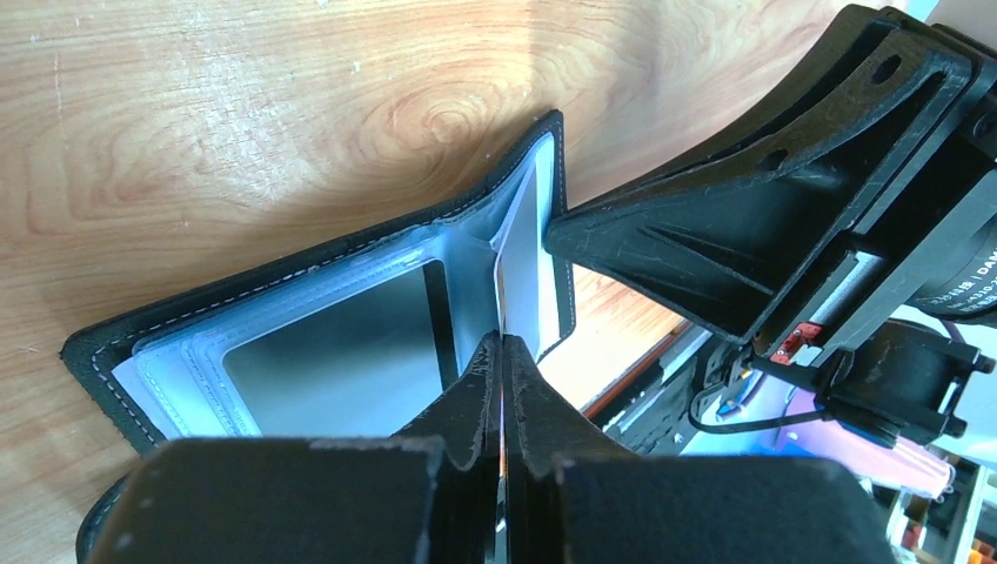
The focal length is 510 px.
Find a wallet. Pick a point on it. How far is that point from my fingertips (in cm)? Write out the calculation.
Where the fingertips would meet: at (503, 346), depth ≈ 14.9 cm
Wallet: at (313, 347), depth ≈ 13.3 cm
Forward = object depth - fingertip depth = 13.3 - 14.9 = -1.6 cm
Right of the fingertips ≈ -5.0 cm
Down from the fingertips ≈ -0.2 cm
Straight-line distance = sqrt(forward^2 + right^2 + down^2) = sqrt((-1.6)^2 + (-5.0)^2 + (-0.2)^2) = 5.3 cm
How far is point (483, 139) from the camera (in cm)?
16.3
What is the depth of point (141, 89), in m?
0.097
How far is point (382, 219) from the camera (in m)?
0.146
